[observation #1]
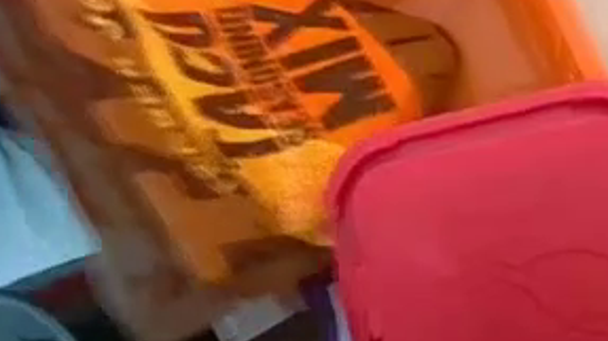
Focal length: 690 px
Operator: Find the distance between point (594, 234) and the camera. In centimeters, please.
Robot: 7.1 cm
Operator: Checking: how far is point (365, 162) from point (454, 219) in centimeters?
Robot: 1.2 cm
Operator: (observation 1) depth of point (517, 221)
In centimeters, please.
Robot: 7.4 cm
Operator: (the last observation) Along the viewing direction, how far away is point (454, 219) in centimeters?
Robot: 7.7 cm
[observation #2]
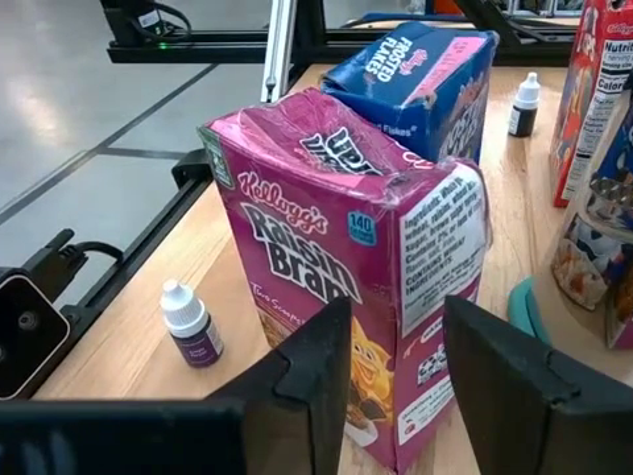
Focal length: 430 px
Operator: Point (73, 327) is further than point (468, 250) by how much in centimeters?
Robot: 12.7 cm
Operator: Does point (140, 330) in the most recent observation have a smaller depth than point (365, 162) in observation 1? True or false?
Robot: false
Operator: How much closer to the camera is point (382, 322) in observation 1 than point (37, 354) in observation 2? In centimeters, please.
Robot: 13.0 cm
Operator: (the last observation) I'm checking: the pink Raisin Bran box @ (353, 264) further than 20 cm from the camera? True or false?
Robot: false
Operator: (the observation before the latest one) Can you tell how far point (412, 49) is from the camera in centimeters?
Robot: 16.0 cm
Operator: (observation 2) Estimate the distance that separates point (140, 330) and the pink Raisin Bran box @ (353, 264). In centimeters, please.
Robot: 17.0 cm
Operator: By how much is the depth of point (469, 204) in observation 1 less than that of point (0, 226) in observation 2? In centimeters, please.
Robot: 179.6 cm
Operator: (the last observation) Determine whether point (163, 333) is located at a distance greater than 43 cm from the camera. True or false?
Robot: false
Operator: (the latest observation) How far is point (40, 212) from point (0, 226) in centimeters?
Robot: 15.0 cm
